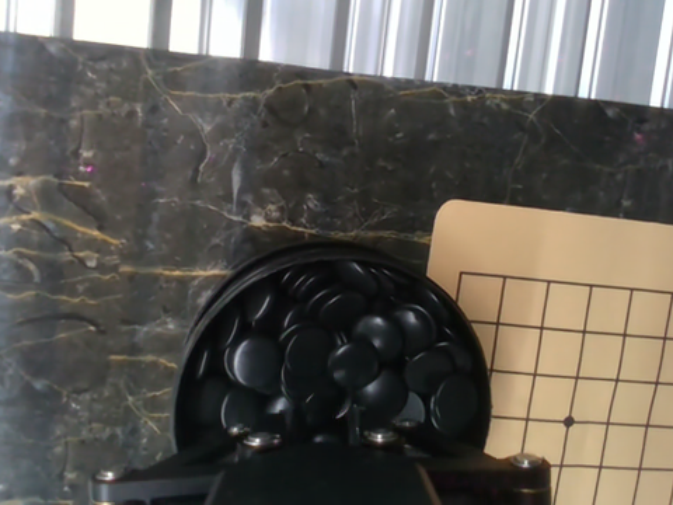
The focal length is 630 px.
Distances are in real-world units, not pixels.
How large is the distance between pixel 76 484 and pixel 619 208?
292 millimetres

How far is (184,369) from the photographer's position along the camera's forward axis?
24.3 centimetres

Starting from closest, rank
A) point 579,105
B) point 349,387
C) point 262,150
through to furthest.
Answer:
point 349,387 < point 262,150 < point 579,105

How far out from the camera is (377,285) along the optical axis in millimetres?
254

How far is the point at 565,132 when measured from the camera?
308 millimetres

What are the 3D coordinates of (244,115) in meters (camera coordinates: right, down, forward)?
(-0.041, -0.061, 0.283)

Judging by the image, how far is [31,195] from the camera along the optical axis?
10.79 inches

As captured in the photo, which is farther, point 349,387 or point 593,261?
point 593,261

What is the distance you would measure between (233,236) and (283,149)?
4.6 cm

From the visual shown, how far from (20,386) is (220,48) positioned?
0.17m

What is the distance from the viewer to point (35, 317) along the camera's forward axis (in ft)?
0.92

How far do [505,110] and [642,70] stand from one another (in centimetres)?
7.3

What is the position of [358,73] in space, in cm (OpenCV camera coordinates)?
(1.0, -8.2, 28.9)

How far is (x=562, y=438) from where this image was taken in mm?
329

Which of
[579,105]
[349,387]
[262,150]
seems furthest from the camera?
[579,105]

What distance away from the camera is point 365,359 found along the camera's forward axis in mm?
260

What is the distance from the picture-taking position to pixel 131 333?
0.946ft

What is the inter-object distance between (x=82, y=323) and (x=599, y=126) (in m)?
0.26

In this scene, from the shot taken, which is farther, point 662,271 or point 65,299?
point 662,271

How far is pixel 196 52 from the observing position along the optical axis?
0.909 ft

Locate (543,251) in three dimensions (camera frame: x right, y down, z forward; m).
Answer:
(0.102, 0.000, 0.313)

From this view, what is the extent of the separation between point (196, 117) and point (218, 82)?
0.02 m
